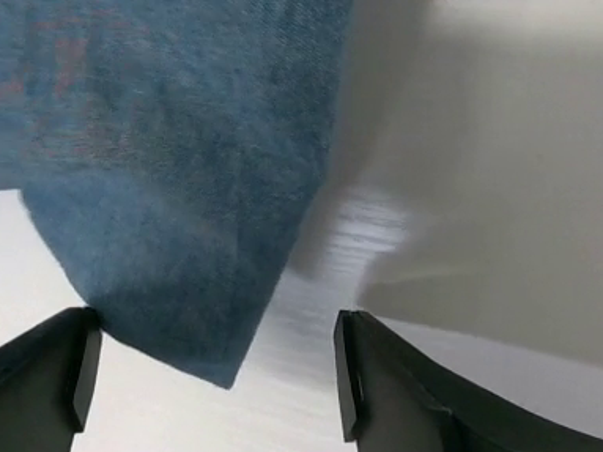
Query: Given the spot at pixel <229, 115> and the spot at pixel <485, 353>, return the one closer to the camera.
Result: Between the spot at pixel <229, 115> and the spot at pixel <485, 353>, the one closer to the camera is the spot at pixel <229, 115>.
Query: how much behind the spot at pixel <21, 370> is the spot at pixel <203, 259>
In cm, please.
Result: The additional distance from the camera to the spot at pixel <203, 259>, beyond the spot at pixel <21, 370>, is 3.1 centimetres.
Query: How do the spot at pixel <413, 0> and the spot at pixel <13, 383> compare, which is closer to the camera?
Result: From the camera's viewpoint, the closer of the spot at pixel <413, 0> and the spot at pixel <13, 383> is the spot at pixel <13, 383>.
Query: How far does the spot at pixel <525, 314> lie from the point of view of this shot (cm)?
Result: The scene depth at the spot at pixel <525, 314> is 13.7 centimetres.
